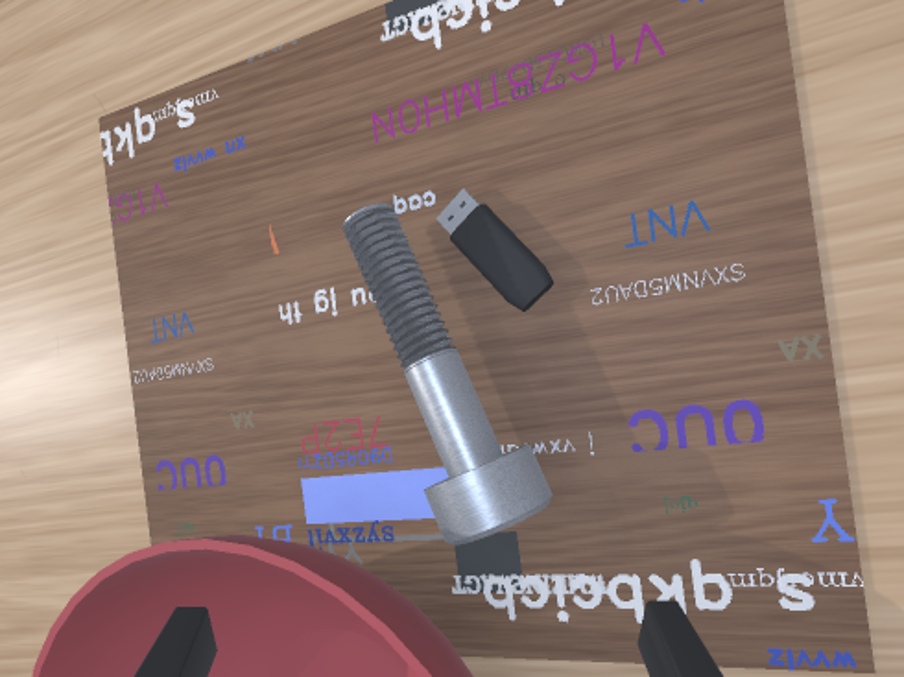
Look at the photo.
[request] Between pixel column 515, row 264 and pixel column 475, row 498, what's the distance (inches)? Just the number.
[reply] 3
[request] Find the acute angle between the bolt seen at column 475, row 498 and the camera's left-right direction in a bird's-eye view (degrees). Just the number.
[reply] 65
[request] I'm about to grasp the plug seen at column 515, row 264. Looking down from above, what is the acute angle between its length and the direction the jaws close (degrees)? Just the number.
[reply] 47
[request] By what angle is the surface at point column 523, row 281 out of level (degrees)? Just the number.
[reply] 3
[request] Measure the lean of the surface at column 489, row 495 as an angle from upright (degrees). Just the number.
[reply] 69
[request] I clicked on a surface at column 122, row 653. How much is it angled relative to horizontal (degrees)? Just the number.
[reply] 67
